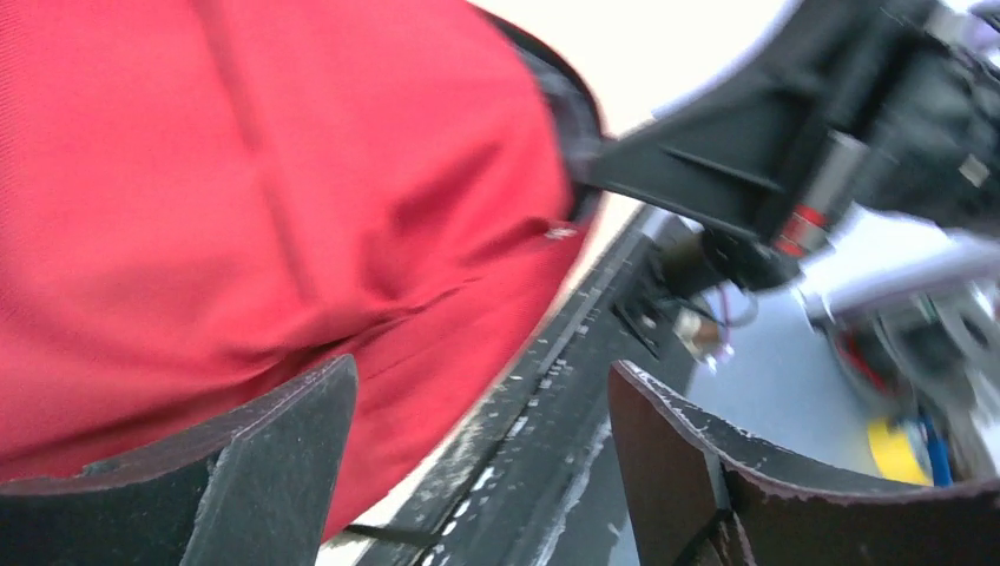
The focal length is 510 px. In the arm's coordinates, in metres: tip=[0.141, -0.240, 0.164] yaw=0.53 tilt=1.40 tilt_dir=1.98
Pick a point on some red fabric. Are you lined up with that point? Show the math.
Red fabric: at (285, 197)
Spot straight below the gripper: (371, 426)
Error right in the image ≈ -0.055 m
Error up in the image ≈ 0.081 m
Image right, in the arm's axes = (cos(yaw), sin(yaw)) = (cos(0.53), sin(0.53)) = (0.863, 0.506)
Image up, in the arm's axes = (-sin(yaw), cos(yaw)) = (-0.506, 0.863)
Move = error right · image right + error up · image up = -0.055 · (0.863, 0.506) + 0.081 · (-0.506, 0.863) = (-0.088, 0.042) m
New position = tip + move = (0.141, -0.240) + (-0.088, 0.042) = (0.053, -0.198) m
Distance to move = √((-0.088)² + 0.042²) = 0.098 m
Lined up (within 0.02 m)? 0.098 ≥ 0.02, so no
